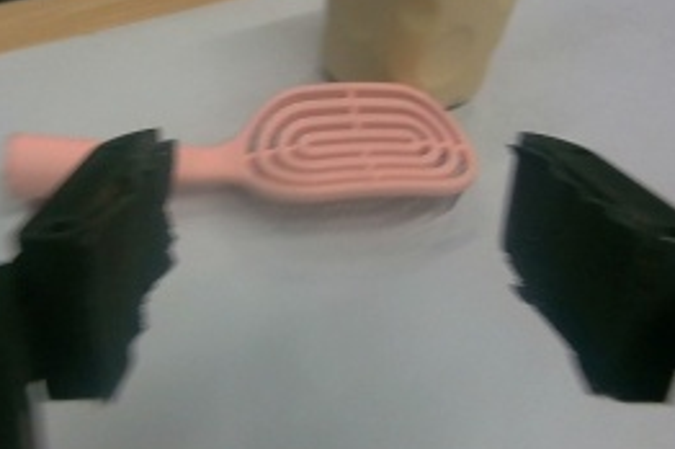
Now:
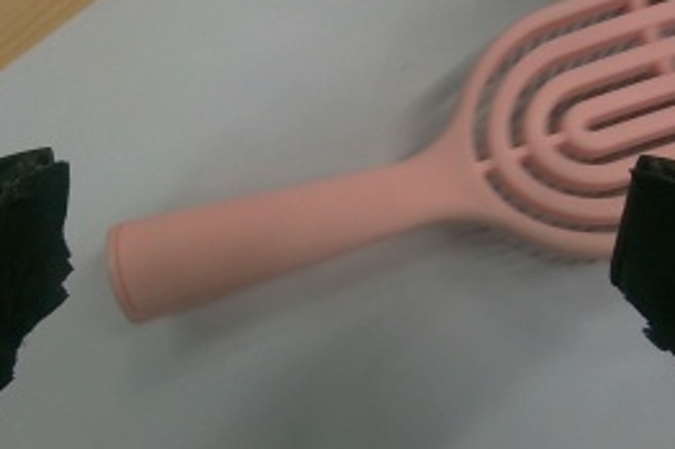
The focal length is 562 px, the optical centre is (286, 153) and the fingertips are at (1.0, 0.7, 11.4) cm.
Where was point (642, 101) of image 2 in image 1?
[341, 138]
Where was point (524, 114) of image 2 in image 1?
[278, 135]
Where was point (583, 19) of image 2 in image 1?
[321, 95]
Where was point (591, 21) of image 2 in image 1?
[325, 97]
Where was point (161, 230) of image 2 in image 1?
[41, 141]
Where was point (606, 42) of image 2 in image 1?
[330, 108]
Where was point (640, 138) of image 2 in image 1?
[334, 153]
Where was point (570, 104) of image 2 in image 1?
[303, 133]
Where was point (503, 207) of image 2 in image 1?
[253, 175]
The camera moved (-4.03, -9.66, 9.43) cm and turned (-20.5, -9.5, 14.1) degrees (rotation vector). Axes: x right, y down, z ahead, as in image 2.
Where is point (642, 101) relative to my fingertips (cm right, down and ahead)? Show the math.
Same point in image 1: (341, 138)
Lens distortion: small
With the camera's turn undone = (341, 138) rotated by (20.5, 9.5, -14.1) degrees = (414, -104)
Parallax in x = 414 - 642 = -228 px
Pixels from centre = 414 - 286 = 128 px
Depth = (focal length × move right - pixels from centre × move ahead) / parallax = (562 × (-4.03) - 128 × 9.43) / (-228) = (-2264.86 - 1207.04) / (-228) = -3471.9 / (-228) = 15.2 cm
Right of the camera ≈ 9.8 cm
Down from the camera ≈ -1.4 cm
From the fingertips = (right, down, depth) - fingertips = (9.8, -1.4, 15.2) - (1.0, 0.7, 11.4) = (8.8, -2.1, 3.8) cm
Between the fingers? no
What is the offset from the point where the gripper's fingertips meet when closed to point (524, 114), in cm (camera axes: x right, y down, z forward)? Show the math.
Same point in image 1: (278, 135)
Lens distortion: small
With the camera's turn undone = (278, 135) rotated by (20.5, 9.5, -14.1) degrees = (344, -87)
Parallax in y = -87 - 114 = -201 px
Pixels from centre = -87 - 153 = -240 px
Depth = (focal length × move down - pixels from centre × move ahead) / parallax = (562 × (-9.66) - (-240) × 9.43) / (-201) = (-5428.92 - (-2263.2)) / (-201) = -3165.72 / (-201) = 15.7 cm
Right of the camera = (x - centre x) × depth / focal length = (524 - 286) × 15.7 / 562 = 6.6 cm
Down from the camera = (y - centre y) × depth / focal length = (114 - 153) × 15.7 / 562 = -1.1 cm
From the fingertips = (right, down, depth) - fingertips = (6.6, -1.1, 15.7) - (1.0, 0.7, 11.4) = (5.6, -1.8, 4.3) cm
Between the fingers? no
